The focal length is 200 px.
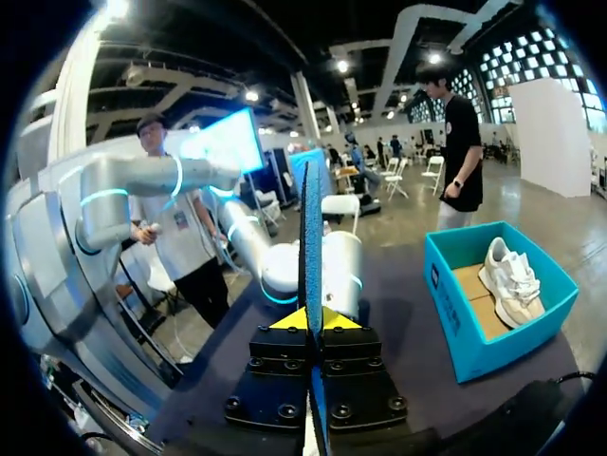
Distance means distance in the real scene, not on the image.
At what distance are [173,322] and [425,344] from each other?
246.1 centimetres

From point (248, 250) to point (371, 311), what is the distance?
0.352 metres

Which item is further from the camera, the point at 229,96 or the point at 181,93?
the point at 229,96

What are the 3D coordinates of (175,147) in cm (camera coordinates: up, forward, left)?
(154.5, 269.2, 253.9)

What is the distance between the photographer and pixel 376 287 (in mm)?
566

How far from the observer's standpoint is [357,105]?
20.922 ft

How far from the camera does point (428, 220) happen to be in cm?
265.2

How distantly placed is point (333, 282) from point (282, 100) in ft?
25.160

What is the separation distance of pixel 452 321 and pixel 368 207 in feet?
10.802

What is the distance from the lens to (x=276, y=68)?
4830mm

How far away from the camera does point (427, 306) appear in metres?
0.431

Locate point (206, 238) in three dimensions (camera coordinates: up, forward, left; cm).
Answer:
(-3.2, 108.7, 67.5)

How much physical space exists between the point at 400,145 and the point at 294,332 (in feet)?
24.721

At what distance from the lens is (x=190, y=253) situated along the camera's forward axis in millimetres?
991

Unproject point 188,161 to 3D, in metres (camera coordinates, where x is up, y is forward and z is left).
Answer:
(0.188, 0.414, 0.333)

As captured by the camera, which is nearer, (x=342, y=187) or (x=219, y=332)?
(x=219, y=332)

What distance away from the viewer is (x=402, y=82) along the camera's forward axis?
5.352 meters

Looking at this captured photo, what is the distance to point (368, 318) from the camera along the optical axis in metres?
0.459

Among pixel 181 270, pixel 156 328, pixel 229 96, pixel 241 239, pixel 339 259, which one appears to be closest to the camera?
pixel 339 259

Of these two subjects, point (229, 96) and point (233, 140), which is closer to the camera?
point (233, 140)

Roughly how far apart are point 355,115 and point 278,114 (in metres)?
2.878

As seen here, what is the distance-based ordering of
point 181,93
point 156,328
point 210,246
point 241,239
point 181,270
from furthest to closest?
point 181,93 > point 156,328 > point 210,246 > point 181,270 > point 241,239

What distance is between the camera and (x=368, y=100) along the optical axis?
629.2cm
